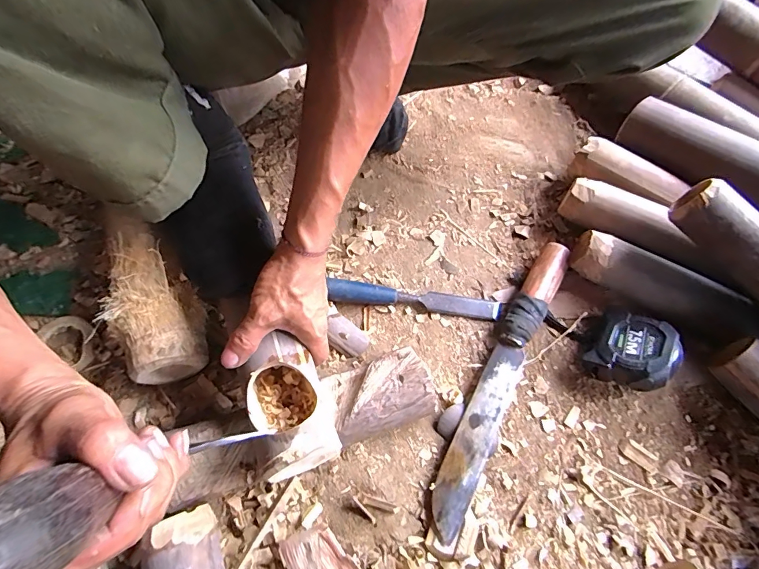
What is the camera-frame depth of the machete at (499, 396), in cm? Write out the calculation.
Edge pixels: (554, 243), (437, 539)
True size across the line of sight ≈ 35.1 cm
Size in pixels = √((554 − 437)² + (539 − 243)²) = 318 px
Focal length ≈ 410 px
Depth = focal length × true size ÷ size in pixels = 410 × 35.1 ÷ 318 = 45.3 cm
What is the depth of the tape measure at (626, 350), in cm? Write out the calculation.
Edge pixels: (587, 338), (680, 366)
True size across the line of sight ≈ 10.8 cm
Size in pixels = √((680 − 587)² + (366 − 338)²) = 97 px
Depth = focal length × true size ÷ size in pixels = 410 × 10.8 ÷ 97 = 45.6 cm
